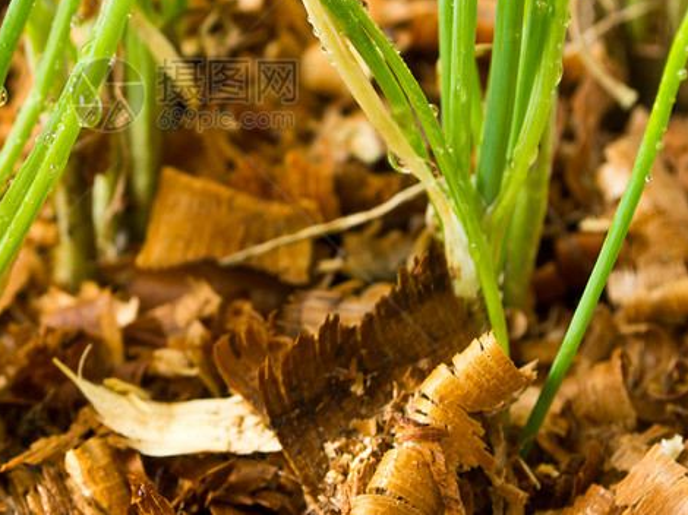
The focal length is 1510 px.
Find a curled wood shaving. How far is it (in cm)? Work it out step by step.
Position in the image: (360, 366)
Opposite edges: (278, 436), (451, 284)
Apparent size = √((451 - 278)² + (436 - 284)²) = 230 px
Physical size ≈ 3.5 cm
Depth = focal length × physical size / apparent size = 1510 × 3.5 / 230 = 23.0 cm
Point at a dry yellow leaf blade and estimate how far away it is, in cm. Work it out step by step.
Position in the image: (177, 422)
Opposite edges: (57, 366), (280, 445)
Apparent size = √((280 - 57)² + (445 - 366)²) = 237 px
Physical size ≈ 3.8 cm
Depth = focal length × physical size / apparent size = 1510 × 3.8 / 237 = 24.2 cm
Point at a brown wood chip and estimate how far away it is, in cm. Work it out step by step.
Position in the image: (221, 227)
Opposite edges: (150, 215), (309, 242)
Apparent size = √((309 - 150)² + (242 - 215)²) = 161 px
Physical size ≈ 3.0 cm
Depth = focal length × physical size / apparent size = 1510 × 3.0 / 161 = 28.1 cm
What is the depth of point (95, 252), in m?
0.288
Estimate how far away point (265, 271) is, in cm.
28.0
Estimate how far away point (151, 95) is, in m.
0.282
